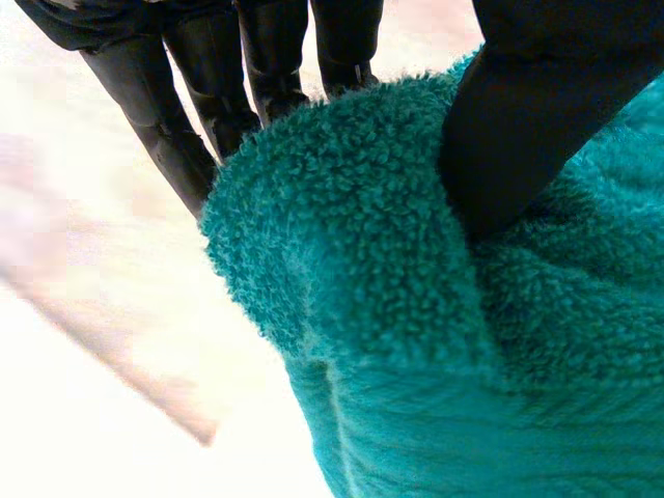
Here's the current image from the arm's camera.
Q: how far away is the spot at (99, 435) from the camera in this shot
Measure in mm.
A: 484 mm
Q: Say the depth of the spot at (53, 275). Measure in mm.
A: 451 mm
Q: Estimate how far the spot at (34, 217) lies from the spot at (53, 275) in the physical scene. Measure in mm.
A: 66 mm
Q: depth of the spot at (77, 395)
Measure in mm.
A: 472 mm
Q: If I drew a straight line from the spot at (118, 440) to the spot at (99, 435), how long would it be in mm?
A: 23 mm
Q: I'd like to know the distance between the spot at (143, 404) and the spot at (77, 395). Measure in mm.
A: 74 mm
